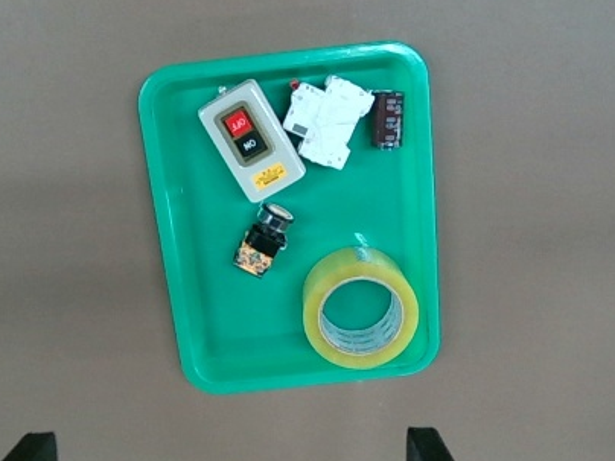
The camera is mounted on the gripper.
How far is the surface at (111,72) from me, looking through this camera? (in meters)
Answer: Approximately 0.542 m.
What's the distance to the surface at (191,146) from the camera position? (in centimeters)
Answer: Depth: 56.4 cm.
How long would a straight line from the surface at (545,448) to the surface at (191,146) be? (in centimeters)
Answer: About 52.2 cm apart.
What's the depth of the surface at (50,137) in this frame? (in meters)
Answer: Approximately 0.555 m.
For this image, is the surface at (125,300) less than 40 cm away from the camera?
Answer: no
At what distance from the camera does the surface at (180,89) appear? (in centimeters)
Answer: Maybe 54.1 cm.
